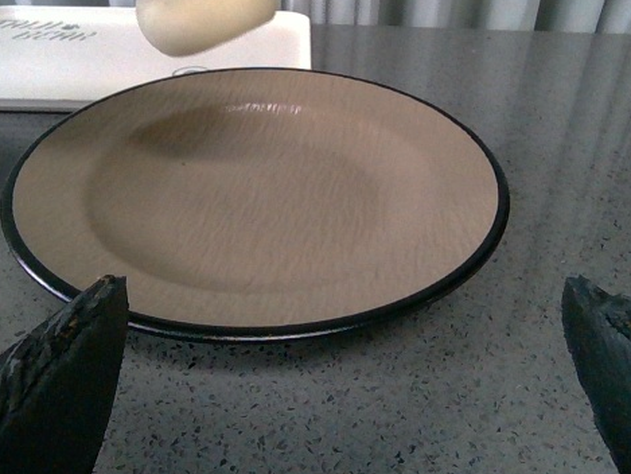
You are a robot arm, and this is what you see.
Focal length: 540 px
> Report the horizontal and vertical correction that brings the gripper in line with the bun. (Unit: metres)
Shift 0.042 meters to the left and 0.019 meters up.
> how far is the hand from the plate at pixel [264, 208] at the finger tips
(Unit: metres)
0.168 meters.
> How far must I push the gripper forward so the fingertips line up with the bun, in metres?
The bun is 0.158 meters ahead.
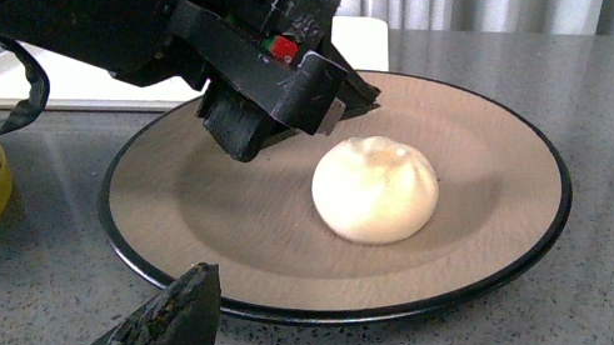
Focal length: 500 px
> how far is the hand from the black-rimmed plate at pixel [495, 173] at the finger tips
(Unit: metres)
0.172 meters.
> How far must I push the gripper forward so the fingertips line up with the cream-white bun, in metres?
The cream-white bun is 0.101 meters ahead.
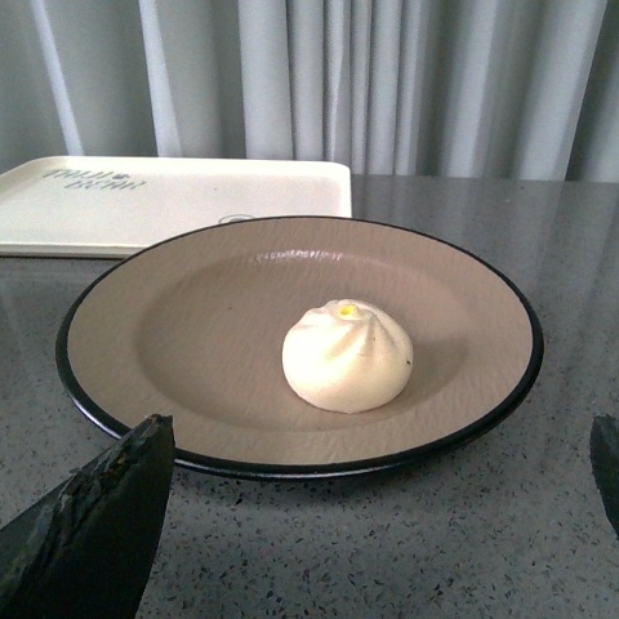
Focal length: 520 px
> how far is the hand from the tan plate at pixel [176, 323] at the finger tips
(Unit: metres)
0.191 meters.
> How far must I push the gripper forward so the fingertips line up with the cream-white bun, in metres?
The cream-white bun is 0.095 meters ahead.
